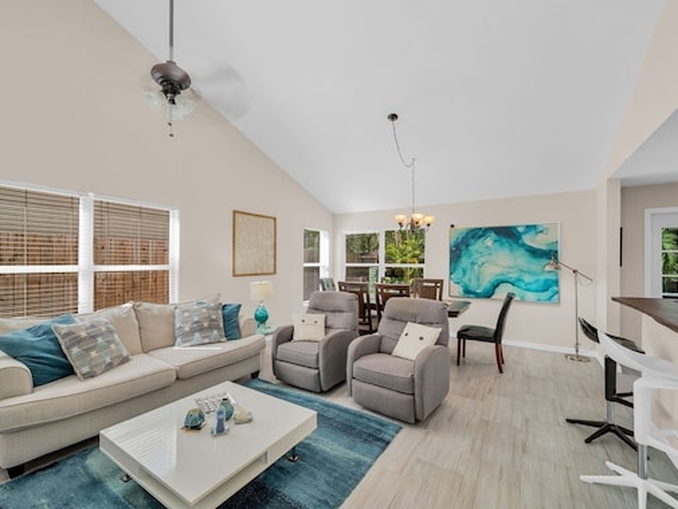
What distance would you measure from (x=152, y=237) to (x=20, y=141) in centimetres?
140

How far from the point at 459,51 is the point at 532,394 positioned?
10.9 ft

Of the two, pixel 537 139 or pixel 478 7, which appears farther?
pixel 537 139

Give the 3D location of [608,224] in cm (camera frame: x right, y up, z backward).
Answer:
(310, 34, -385)

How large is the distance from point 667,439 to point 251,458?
2.77 meters

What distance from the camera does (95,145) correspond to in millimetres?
3019

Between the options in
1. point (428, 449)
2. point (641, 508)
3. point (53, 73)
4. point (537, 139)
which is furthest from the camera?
point (537, 139)

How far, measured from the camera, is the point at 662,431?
1.87m

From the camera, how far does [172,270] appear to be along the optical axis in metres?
3.78

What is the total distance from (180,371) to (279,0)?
3284 mm

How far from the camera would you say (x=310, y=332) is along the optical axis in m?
3.46

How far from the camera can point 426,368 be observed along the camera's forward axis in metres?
2.55

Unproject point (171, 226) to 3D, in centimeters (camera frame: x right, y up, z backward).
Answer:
(-208, 34, -380)

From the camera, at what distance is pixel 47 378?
2.15 meters

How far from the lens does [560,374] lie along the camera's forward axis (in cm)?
385

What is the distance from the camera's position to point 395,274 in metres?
6.12

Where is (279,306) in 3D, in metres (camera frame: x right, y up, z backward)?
(-1.01, -0.88, -5.26)

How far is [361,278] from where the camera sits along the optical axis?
6.46 meters

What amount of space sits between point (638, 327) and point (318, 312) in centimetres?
405

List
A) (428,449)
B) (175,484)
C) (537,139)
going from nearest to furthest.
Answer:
(175,484)
(428,449)
(537,139)

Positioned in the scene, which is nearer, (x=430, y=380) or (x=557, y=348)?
(x=430, y=380)

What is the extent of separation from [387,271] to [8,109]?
545 centimetres
